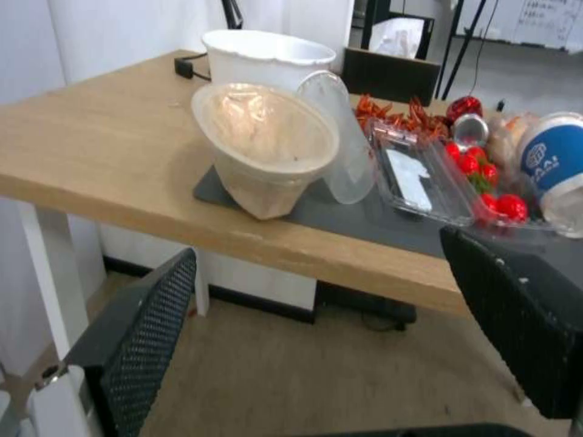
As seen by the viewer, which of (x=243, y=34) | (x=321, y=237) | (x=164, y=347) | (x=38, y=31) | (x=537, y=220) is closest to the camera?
(x=164, y=347)

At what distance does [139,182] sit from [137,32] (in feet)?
2.390

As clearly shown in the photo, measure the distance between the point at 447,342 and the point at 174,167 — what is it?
48.07 inches

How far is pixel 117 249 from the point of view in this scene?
121.1cm

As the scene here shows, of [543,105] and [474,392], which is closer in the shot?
[474,392]

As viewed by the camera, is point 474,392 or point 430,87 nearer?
point 430,87

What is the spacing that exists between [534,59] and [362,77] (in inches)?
105.05

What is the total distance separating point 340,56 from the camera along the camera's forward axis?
769 mm

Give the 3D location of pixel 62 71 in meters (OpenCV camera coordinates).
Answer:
(-0.708, -0.359, 0.899)

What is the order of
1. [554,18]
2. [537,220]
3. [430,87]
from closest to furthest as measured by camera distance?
[537,220] → [430,87] → [554,18]

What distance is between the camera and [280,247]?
27.2cm

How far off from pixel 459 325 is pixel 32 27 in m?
1.687

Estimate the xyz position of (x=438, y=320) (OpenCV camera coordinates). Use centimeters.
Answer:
(64.5, 31.2, 128.8)

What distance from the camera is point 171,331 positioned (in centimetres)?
9.7

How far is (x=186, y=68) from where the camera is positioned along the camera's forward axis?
645 mm

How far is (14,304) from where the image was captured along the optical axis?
33.90 inches

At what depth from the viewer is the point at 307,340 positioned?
3.716ft

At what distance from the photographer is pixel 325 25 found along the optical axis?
747 millimetres

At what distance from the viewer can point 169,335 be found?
9.6 cm

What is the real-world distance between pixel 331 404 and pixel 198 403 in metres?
0.426

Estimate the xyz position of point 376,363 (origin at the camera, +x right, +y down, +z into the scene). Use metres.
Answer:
(0.315, 0.385, 1.095)

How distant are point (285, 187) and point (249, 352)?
0.909 m

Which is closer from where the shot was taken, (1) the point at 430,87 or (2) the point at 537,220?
(2) the point at 537,220
